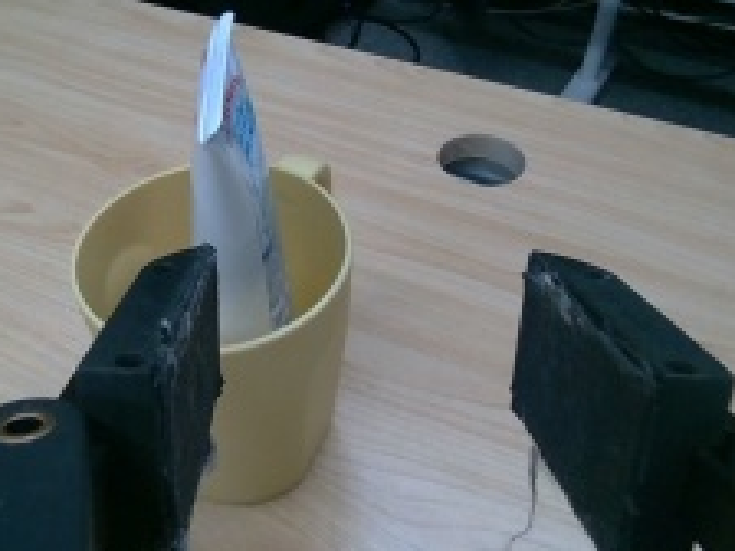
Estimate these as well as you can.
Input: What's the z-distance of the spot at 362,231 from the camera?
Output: Approximately 37.3 centimetres.
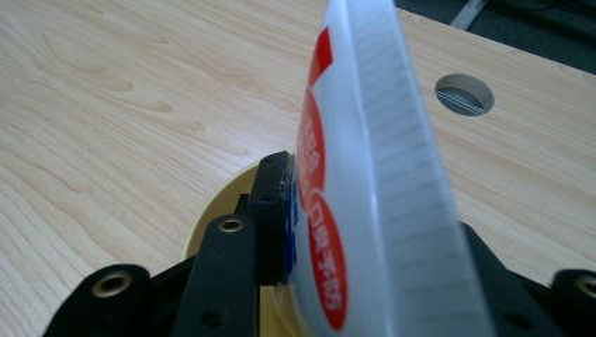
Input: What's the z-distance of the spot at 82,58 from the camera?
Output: Approximately 29.7 centimetres.
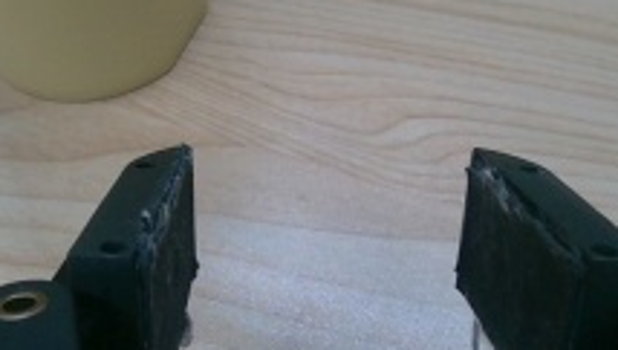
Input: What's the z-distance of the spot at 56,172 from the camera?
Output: Approximately 16.4 centimetres.
